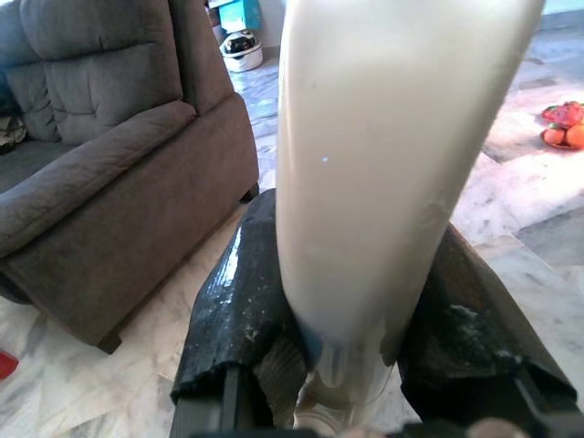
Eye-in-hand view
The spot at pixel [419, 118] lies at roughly 7cm from the camera.
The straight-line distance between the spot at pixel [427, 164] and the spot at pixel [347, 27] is 3cm.
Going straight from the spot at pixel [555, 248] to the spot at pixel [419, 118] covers 117cm.
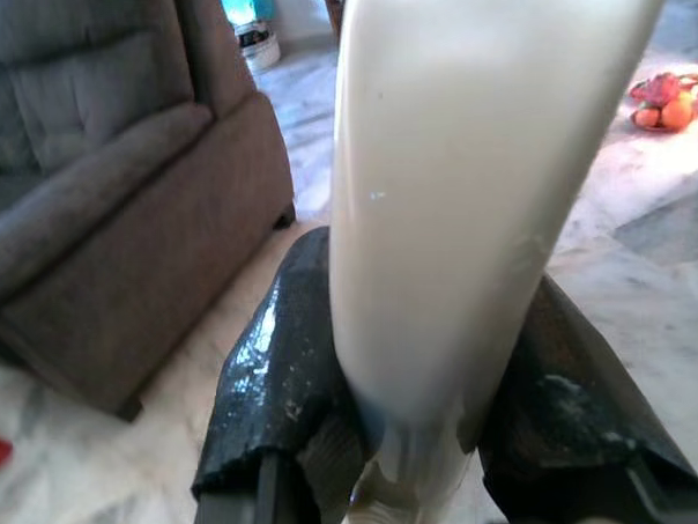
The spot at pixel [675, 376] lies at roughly 86cm from the camera.
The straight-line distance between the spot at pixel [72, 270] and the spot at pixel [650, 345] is 114cm.
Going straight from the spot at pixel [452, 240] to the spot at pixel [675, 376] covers 100cm.
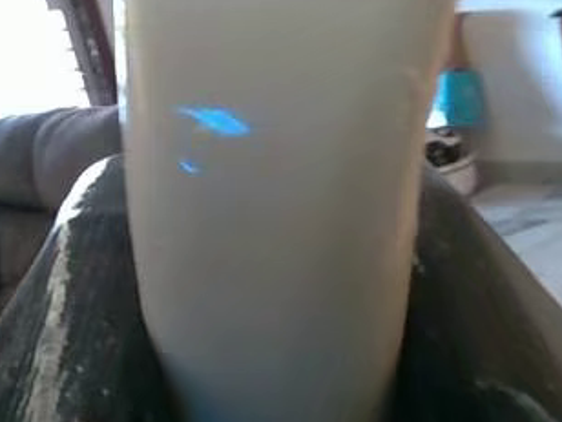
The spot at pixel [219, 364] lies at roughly 6cm from the camera.
